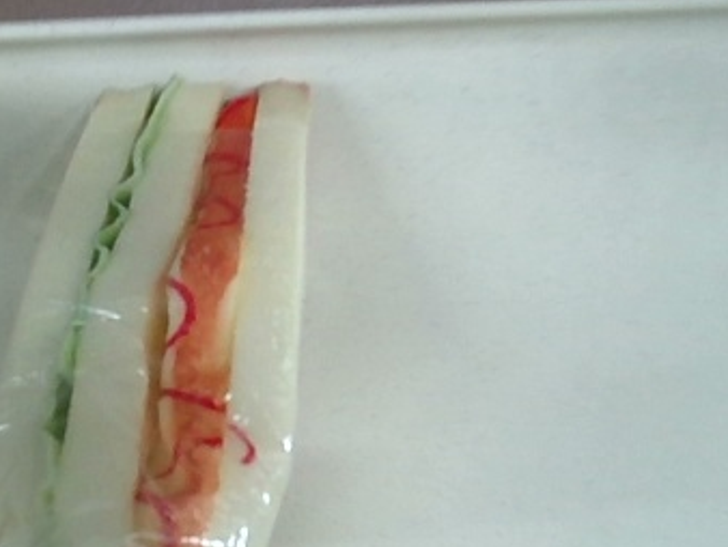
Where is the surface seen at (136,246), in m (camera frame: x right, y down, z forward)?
(-0.041, -0.005, 0.145)

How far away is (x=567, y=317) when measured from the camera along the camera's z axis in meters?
0.231

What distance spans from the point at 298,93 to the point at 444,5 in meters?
0.043

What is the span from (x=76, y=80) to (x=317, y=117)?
0.058m

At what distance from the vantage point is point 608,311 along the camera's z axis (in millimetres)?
232

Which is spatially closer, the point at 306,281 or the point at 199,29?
the point at 199,29

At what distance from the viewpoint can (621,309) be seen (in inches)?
9.17

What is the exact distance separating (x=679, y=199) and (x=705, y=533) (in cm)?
10.2

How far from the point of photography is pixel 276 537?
0.232 m

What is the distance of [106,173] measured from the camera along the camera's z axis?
16.1 cm

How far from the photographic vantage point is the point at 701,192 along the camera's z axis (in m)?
0.228

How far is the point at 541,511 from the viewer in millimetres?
246

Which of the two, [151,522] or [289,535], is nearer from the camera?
[151,522]

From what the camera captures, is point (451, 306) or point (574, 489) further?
point (574, 489)

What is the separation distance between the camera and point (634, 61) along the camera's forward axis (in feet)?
0.707

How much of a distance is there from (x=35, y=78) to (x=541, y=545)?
18.8cm

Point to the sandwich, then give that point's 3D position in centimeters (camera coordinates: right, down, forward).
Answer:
(162, 414), at (-3.2, 2.2, 12.7)

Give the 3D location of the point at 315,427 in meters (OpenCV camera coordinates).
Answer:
(-0.014, 0.042, 0.225)
